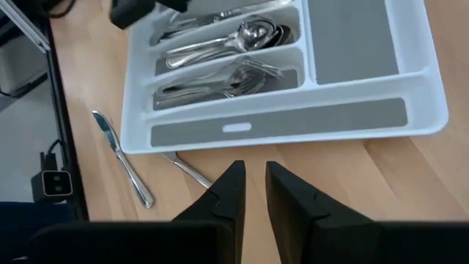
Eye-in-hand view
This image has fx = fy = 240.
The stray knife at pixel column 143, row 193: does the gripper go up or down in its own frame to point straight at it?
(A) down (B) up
(A)
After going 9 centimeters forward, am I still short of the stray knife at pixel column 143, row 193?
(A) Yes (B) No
(A)
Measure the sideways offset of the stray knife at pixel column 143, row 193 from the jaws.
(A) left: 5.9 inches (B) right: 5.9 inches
(A)
